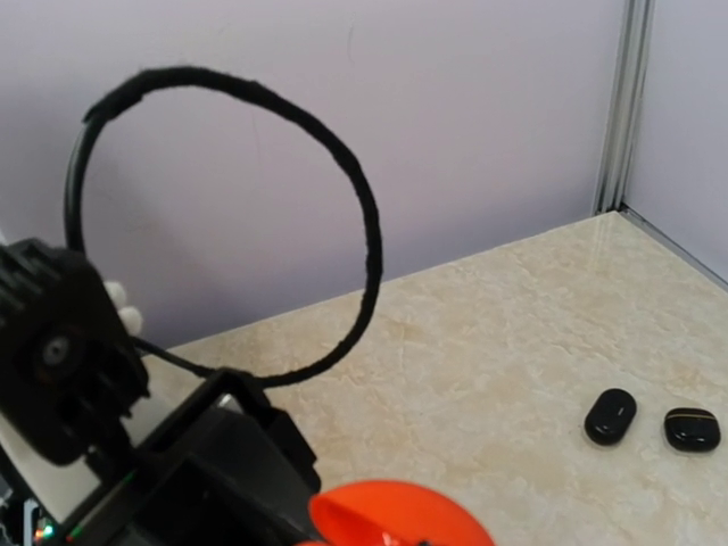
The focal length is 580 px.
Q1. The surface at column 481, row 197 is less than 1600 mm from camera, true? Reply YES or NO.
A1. YES

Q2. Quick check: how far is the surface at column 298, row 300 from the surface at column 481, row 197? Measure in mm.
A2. 290

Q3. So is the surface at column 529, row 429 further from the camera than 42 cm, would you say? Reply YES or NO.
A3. YES

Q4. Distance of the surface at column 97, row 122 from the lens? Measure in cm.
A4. 14.8

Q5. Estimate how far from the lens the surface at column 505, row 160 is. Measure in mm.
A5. 776

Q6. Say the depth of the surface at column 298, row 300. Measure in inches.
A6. 30.2

